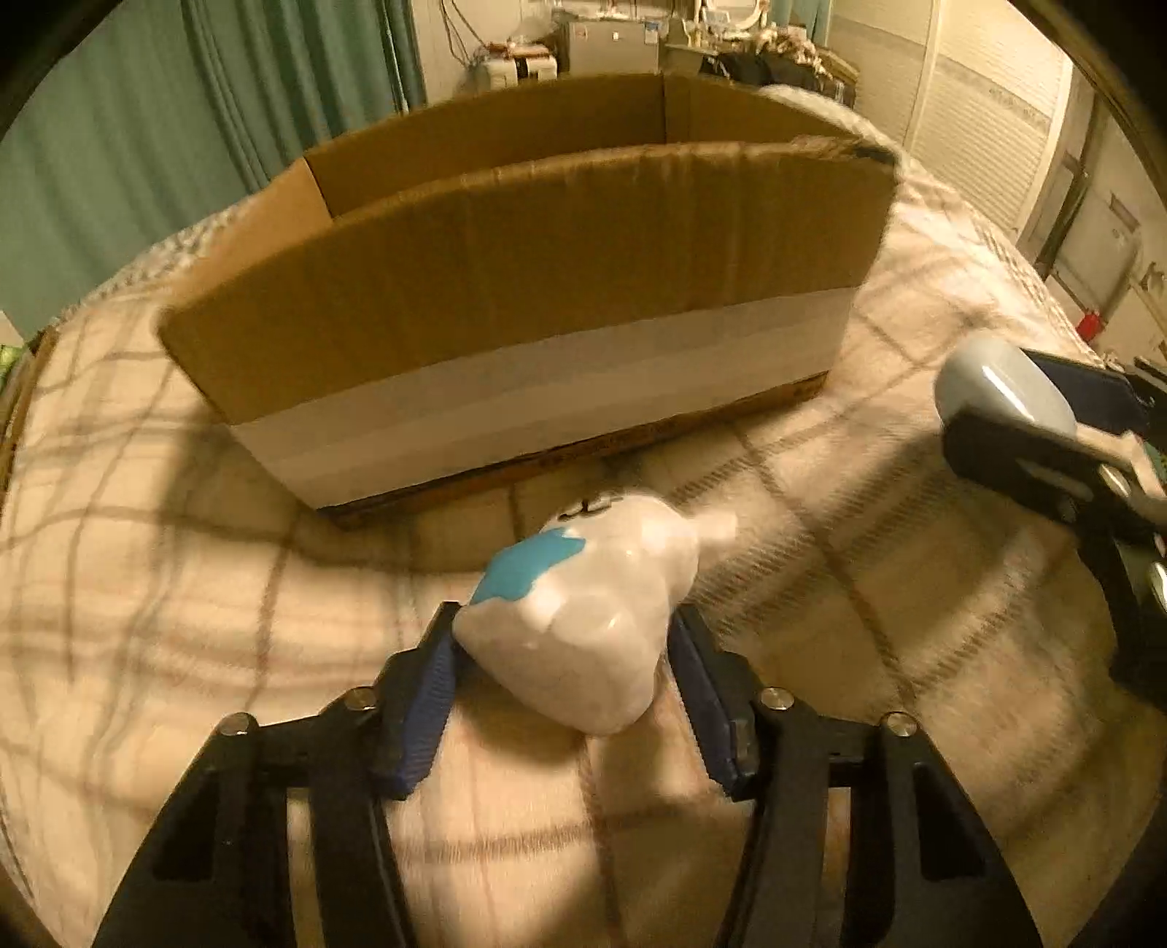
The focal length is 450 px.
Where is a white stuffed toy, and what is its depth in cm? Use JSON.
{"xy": [565, 617], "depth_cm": 8.4}
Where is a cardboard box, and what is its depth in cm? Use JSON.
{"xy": [464, 287], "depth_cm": 9.0}
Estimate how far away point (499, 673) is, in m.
0.097
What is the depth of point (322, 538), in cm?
14.9
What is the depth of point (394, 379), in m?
0.106
